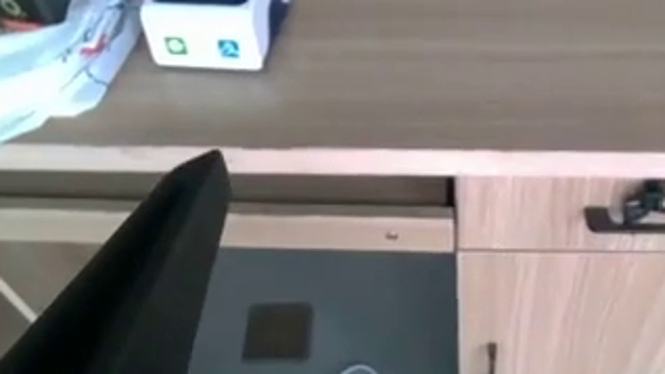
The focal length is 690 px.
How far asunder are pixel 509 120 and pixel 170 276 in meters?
0.47

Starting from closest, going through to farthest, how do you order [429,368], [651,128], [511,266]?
[651,128]
[511,266]
[429,368]

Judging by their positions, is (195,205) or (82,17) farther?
(82,17)

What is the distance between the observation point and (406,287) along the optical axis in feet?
3.92

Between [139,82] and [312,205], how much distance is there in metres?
0.18

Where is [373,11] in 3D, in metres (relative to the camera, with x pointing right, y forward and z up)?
(0.039, 0.638, 0.162)

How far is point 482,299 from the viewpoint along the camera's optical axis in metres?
0.69

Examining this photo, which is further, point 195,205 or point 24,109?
point 24,109

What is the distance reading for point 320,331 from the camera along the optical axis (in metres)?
1.17

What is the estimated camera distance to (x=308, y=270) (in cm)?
124.3

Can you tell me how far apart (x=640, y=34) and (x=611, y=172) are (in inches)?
5.99

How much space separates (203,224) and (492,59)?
50.5 cm

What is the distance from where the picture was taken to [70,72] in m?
0.57

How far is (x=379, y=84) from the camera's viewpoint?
57.4cm

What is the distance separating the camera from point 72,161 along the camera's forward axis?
582 mm

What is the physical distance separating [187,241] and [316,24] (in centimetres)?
55.5

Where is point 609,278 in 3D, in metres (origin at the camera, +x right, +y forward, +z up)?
(0.274, 0.646, -0.091)

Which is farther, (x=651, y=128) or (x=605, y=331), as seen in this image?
(x=605, y=331)

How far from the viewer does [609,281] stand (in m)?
0.65

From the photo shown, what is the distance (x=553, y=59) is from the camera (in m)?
0.57

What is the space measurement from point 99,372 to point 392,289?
1.13 meters

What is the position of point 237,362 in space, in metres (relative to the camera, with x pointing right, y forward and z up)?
(-0.152, 1.159, -0.289)

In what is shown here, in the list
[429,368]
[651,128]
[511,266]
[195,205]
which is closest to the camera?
[195,205]
